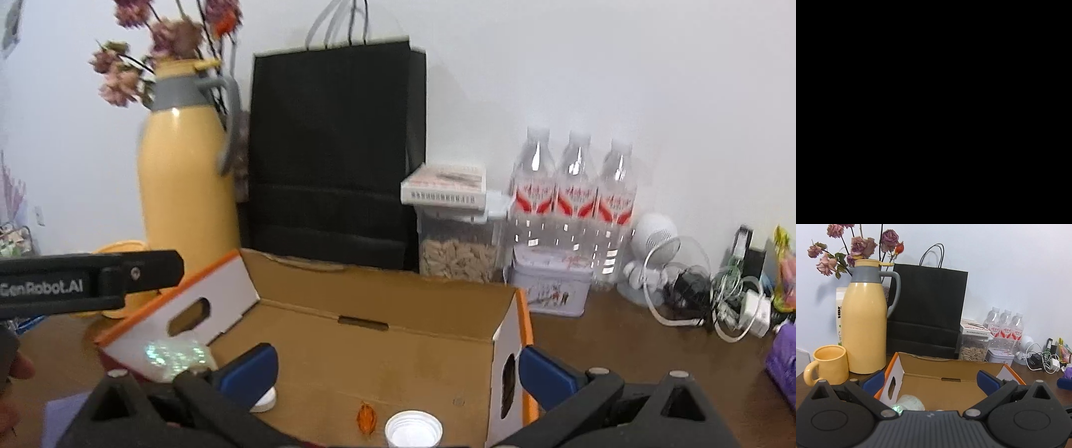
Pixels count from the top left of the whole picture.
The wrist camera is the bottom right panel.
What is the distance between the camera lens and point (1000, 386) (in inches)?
3.83

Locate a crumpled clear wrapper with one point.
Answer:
(911, 402)

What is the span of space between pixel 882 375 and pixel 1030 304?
0.711 m

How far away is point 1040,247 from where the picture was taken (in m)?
0.481

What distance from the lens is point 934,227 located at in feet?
1.559

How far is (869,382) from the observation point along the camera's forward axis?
0.107m

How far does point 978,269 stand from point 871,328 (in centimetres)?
46.9

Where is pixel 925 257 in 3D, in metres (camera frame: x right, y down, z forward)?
(-0.034, -0.315, 0.517)

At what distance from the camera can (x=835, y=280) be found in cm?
52.5

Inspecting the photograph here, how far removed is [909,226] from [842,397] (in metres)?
0.636

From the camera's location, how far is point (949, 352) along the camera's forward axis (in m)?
0.507

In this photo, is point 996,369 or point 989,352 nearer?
point 996,369

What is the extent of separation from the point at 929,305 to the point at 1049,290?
63.9 centimetres

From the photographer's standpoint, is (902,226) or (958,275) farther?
(902,226)

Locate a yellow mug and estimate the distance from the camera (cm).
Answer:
[829,365], 26.8 cm

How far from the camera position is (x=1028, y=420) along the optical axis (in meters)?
0.046

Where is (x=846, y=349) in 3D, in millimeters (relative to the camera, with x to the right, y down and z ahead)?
(-235, 35, 339)

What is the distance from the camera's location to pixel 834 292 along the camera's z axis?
542 mm

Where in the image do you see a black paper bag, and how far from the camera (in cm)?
[926, 308], 47.4 cm

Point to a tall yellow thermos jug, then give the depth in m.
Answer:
(864,326), 0.335 m

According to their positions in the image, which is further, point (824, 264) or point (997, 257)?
point (997, 257)
